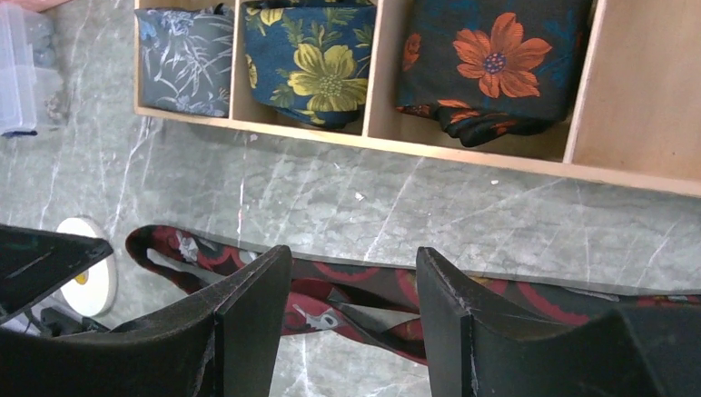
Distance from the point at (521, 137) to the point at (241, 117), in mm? That's roughly 191 mm.
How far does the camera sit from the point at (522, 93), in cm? Its depth is about 18.2 cm.
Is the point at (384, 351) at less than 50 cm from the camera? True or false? True.
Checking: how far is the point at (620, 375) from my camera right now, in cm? Roughly 3.3 cm from the viewpoint.
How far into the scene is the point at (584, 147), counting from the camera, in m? It's 0.215 m away.
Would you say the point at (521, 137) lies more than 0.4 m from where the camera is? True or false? False.
